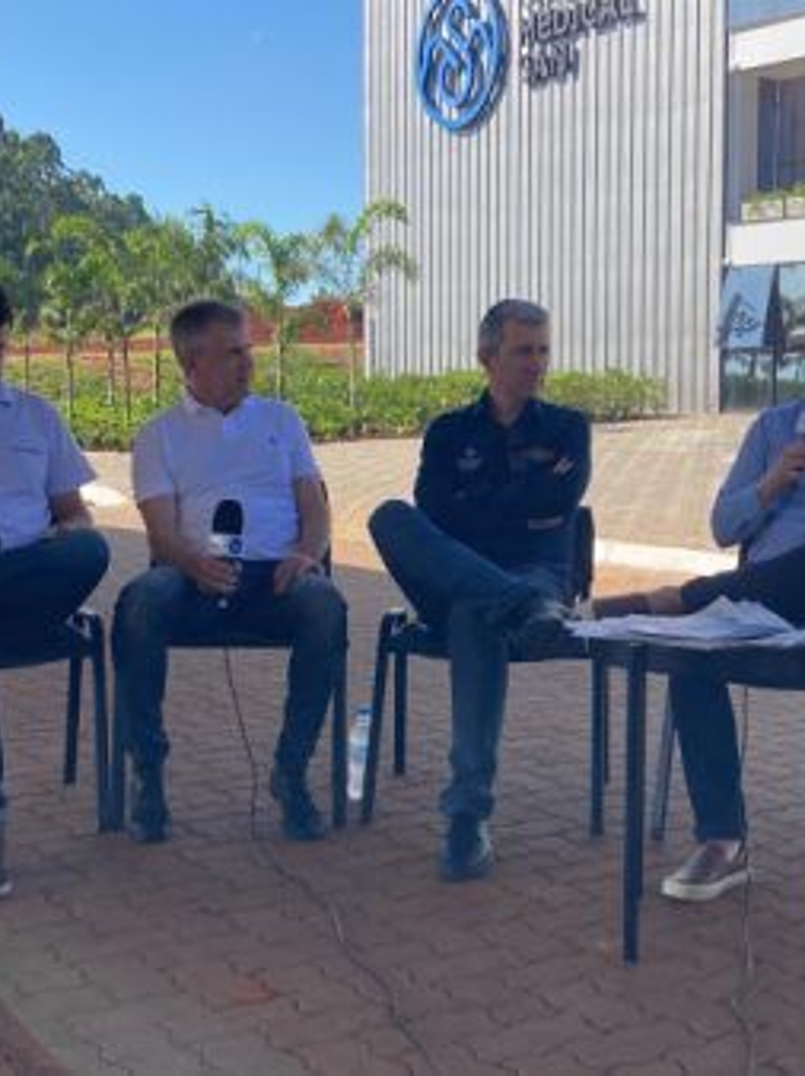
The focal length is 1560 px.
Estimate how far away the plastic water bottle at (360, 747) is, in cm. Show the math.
Edges: (360, 706), (354, 801)
Physical size ≈ 30.1 cm
Size in the image = sqrt((360 - 354)^2 + (801 - 706)^2) = 95 px
Depth = focal length * physical size / size in the image = 1560 * 30.1 / 95 = 494.3 cm
